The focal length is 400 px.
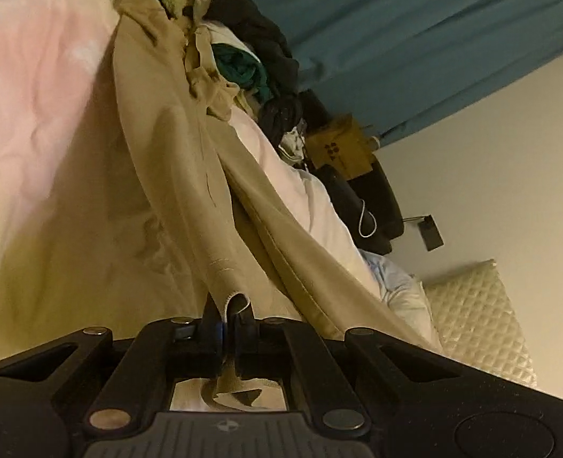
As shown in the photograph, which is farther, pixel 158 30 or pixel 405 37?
pixel 405 37

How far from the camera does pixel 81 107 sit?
37.8 centimetres

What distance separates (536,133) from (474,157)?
1.387 feet

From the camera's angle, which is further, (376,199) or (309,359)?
(376,199)

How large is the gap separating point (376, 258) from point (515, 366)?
2.582 ft

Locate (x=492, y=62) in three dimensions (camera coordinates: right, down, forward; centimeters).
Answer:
(119.9, -88.6, 183.8)

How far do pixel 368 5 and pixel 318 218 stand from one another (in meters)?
1.15

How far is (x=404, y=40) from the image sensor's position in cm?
167.7

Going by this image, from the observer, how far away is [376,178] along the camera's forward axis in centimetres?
202.3

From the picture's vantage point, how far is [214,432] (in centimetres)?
5.9

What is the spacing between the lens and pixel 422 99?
2.00 meters

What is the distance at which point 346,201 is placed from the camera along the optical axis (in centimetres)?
155.5

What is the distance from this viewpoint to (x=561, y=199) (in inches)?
65.87

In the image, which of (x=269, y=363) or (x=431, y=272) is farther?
(x=431, y=272)

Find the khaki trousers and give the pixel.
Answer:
(171, 134)

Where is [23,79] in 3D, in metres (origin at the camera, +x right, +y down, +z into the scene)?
(-0.254, -0.148, 0.314)

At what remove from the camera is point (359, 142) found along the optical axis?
6.376 ft

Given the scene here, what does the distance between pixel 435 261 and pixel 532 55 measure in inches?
53.20
